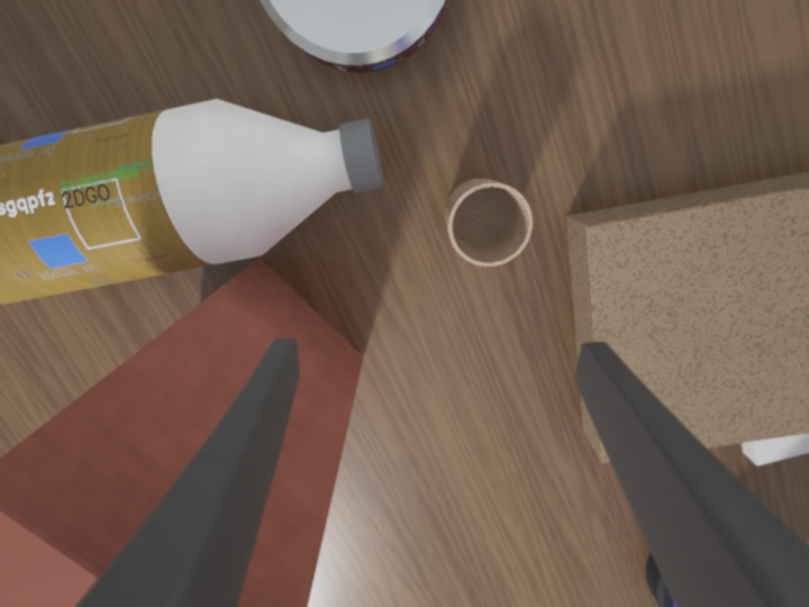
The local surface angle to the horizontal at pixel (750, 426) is 0 degrees.
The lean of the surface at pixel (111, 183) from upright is 76 degrees.
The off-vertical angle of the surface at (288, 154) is 56 degrees.
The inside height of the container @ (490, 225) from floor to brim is 3.4 centimetres.
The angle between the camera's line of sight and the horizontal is 71 degrees.
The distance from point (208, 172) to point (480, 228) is 13.4 centimetres.
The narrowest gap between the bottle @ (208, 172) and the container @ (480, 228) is 3.2 centimetres.
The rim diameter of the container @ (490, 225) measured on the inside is 3.5 centimetres.
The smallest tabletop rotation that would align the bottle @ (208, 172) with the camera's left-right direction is 11 degrees.
